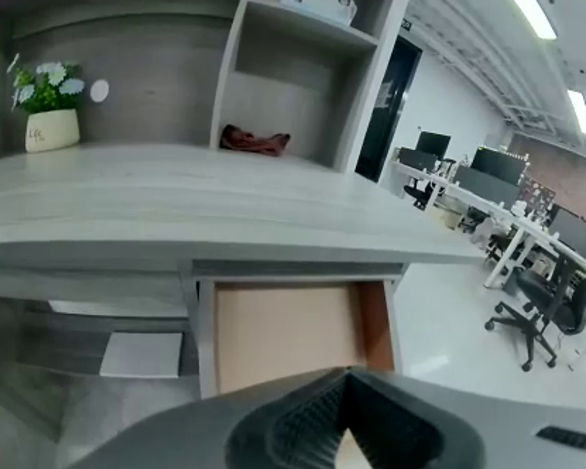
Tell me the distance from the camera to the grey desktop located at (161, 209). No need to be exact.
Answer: Estimated at 14 cm.
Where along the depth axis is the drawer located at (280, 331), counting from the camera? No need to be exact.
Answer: 22 cm, roughly.
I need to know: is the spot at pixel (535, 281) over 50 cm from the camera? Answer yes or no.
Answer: yes
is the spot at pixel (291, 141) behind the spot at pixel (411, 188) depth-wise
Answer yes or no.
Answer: no
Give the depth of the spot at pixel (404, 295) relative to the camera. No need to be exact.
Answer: The camera is 120 cm from the spot at pixel (404, 295).
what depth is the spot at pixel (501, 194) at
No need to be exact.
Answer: That's 142 cm.
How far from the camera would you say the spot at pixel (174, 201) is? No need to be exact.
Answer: I'd say 15 cm.
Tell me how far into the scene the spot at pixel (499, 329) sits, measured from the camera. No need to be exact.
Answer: About 93 cm.
